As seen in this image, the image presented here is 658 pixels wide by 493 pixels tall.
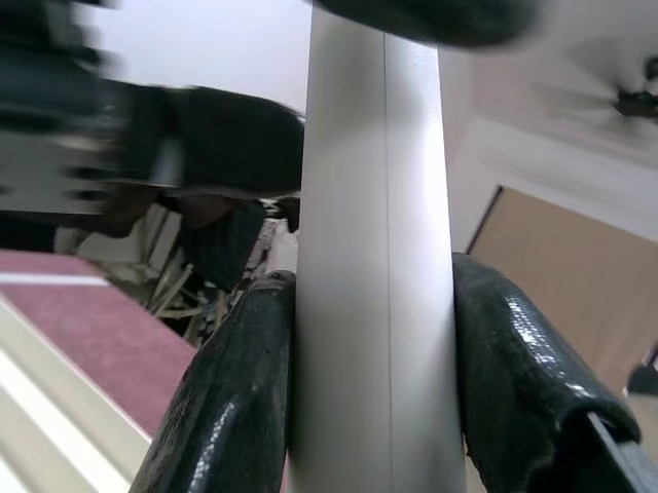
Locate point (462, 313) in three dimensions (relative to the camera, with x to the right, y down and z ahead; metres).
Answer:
(0.023, 0.013, 0.071)

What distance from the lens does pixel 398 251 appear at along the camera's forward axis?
2.98 inches

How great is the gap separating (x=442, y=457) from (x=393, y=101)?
6.5cm

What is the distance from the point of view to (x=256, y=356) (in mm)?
61

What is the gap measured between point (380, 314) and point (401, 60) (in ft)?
0.168

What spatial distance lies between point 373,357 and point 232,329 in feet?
0.079

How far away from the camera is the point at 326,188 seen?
82 mm

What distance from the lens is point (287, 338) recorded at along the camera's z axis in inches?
2.73

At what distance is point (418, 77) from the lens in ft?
0.281

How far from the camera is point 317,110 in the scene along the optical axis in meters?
0.087

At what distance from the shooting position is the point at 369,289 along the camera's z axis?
73 millimetres

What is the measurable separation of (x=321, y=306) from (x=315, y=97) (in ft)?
0.147

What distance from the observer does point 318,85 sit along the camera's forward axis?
0.088 metres

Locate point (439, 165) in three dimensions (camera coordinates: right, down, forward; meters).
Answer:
(0.022, -0.015, 0.084)

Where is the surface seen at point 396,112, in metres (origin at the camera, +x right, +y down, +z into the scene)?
(0.013, -0.026, 0.083)

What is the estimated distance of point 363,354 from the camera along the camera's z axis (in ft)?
0.234

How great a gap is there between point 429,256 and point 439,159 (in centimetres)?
2.1
